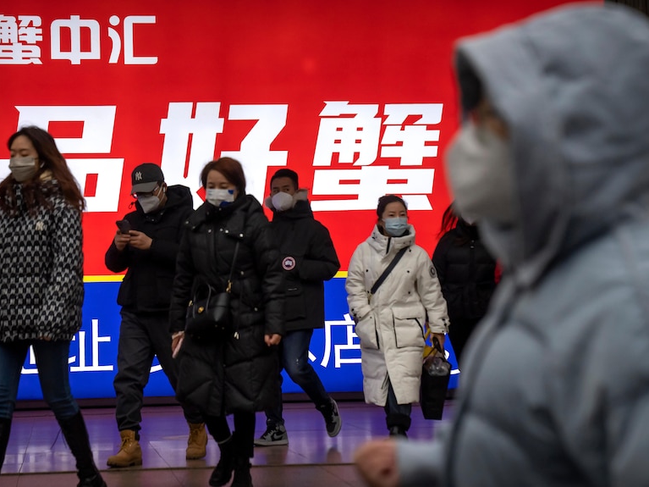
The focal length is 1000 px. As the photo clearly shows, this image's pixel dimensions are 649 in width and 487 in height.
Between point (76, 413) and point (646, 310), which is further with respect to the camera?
point (76, 413)

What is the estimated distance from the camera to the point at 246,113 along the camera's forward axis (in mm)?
9611

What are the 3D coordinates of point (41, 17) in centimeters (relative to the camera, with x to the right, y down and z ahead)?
(-266, -213, 947)

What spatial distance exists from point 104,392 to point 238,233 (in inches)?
174

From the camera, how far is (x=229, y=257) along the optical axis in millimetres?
5528

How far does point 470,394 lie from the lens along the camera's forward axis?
1.37 meters

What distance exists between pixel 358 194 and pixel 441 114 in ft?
3.75

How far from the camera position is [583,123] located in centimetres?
122

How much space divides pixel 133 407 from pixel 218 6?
453 cm

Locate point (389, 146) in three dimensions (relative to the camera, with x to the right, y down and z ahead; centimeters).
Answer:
(63, -93, 973)

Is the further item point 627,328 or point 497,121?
point 497,121

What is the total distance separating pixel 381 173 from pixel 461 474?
839cm

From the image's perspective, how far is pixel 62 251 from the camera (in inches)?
200

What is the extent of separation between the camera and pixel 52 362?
5.09 meters

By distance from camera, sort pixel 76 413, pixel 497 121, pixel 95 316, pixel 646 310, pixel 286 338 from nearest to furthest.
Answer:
1. pixel 646 310
2. pixel 497 121
3. pixel 76 413
4. pixel 286 338
5. pixel 95 316

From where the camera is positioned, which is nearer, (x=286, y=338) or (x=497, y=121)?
(x=497, y=121)

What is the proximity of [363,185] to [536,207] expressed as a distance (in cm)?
846

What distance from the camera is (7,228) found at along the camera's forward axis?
5136mm

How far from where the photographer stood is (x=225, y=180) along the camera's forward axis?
5.66 meters

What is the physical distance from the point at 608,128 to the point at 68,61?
8.86 meters

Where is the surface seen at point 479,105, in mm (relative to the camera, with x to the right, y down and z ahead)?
(227, -202, 1468)

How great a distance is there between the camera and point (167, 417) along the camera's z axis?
354 inches

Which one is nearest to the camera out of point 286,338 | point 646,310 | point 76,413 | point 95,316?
point 646,310
